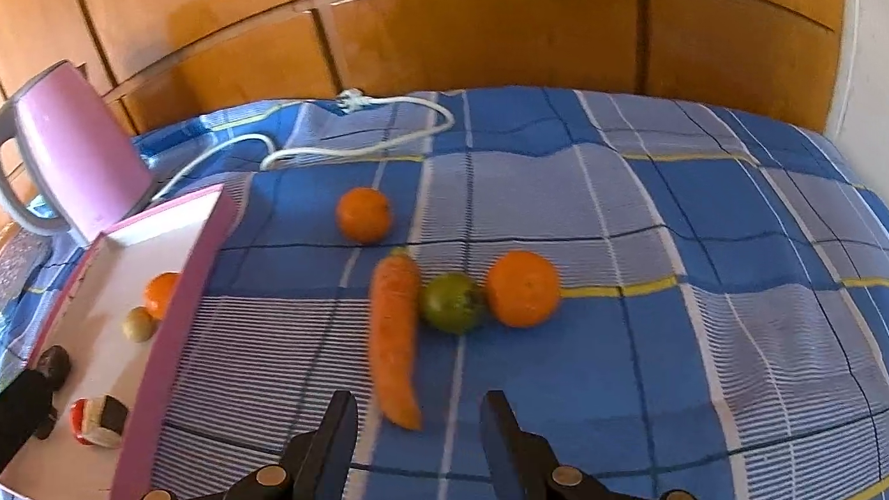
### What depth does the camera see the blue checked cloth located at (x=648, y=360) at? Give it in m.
0.173 meters.

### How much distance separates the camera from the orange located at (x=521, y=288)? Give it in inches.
7.4 inches.

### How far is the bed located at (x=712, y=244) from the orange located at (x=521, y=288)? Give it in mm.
159 millimeters.

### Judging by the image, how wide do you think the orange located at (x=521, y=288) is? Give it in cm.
4.0 centimeters.

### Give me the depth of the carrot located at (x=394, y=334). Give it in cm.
19.2 centimeters.

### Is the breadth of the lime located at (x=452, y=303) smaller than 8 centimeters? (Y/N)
Y.

